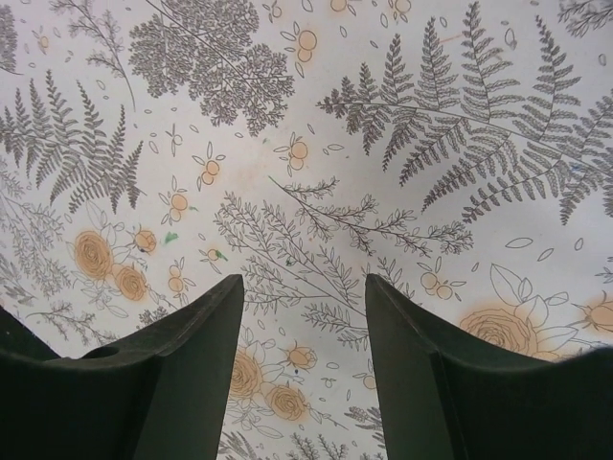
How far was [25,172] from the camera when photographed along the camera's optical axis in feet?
0.996

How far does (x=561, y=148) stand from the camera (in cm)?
17.7

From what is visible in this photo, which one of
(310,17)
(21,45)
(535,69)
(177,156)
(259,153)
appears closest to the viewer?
(535,69)

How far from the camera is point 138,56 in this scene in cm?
24.5

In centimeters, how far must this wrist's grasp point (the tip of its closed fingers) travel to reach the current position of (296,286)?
9.2

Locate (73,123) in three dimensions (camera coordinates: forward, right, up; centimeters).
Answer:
(27.6, -17.3, 8.2)

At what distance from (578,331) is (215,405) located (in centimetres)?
18.5

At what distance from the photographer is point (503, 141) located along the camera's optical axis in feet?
0.606

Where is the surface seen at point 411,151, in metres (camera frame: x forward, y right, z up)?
(0.200, 0.056, 0.044)

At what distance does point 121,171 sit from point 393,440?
0.251 m

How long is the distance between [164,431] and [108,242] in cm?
25.4

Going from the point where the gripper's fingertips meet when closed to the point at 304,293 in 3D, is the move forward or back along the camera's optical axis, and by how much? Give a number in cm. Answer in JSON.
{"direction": "forward", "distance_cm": 9.0}

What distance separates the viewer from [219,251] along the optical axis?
10.02 inches

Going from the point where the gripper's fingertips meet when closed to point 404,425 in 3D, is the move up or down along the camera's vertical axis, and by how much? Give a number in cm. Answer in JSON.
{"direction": "down", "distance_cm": 2.7}

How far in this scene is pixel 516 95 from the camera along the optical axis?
17.9 centimetres

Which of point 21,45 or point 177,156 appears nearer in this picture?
point 177,156

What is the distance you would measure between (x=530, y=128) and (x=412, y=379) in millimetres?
153

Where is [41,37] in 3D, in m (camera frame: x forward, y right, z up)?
(0.270, -0.192, 0.142)

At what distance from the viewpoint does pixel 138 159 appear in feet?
0.859

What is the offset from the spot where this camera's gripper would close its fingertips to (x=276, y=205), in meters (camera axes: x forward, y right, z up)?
(0.084, -0.018, 0.037)

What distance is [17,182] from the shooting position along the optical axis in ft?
1.013

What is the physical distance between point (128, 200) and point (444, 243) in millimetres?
218

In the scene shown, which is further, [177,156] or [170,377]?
[177,156]

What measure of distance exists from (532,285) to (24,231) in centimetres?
38.1

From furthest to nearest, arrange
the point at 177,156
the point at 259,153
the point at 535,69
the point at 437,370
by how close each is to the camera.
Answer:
the point at 177,156 → the point at 259,153 → the point at 535,69 → the point at 437,370

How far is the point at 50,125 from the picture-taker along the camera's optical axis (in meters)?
0.284

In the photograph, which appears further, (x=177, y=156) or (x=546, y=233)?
(x=177, y=156)
